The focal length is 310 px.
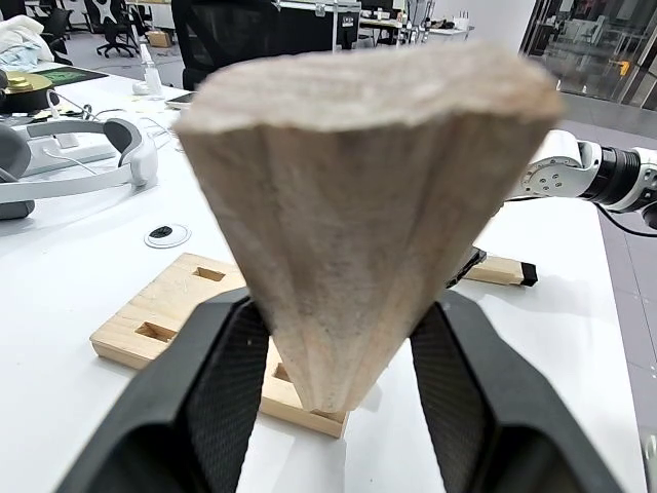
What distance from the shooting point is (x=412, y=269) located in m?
0.061

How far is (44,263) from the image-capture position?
1.261 feet

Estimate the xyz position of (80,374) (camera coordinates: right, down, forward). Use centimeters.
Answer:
(-22.9, 9.4, 27.9)

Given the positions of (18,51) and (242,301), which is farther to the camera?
(18,51)

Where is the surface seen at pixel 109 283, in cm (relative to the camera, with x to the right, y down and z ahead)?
(-26.4, 1.7, 36.4)

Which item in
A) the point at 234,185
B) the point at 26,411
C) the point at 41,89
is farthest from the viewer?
the point at 41,89

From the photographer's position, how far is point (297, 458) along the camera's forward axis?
0.237 metres

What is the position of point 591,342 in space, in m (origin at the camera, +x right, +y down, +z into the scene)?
(0.276, 0.078, 0.335)

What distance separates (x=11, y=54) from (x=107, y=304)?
4.823 feet

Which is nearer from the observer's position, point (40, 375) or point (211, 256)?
point (40, 375)

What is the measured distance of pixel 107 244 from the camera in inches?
16.37

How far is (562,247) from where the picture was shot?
466 millimetres

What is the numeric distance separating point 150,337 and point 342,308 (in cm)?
28.3

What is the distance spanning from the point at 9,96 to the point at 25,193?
653 mm

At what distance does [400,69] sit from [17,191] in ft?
1.871

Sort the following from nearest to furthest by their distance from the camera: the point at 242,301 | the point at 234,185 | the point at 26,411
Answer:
the point at 234,185 < the point at 242,301 < the point at 26,411

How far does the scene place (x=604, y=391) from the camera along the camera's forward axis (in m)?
0.292

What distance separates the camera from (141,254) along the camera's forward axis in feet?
1.327

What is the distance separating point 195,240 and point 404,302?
1.381 feet

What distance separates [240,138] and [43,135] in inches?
28.60

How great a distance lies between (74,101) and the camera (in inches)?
34.91

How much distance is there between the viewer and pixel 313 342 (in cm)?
8.5

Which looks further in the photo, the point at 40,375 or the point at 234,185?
the point at 40,375
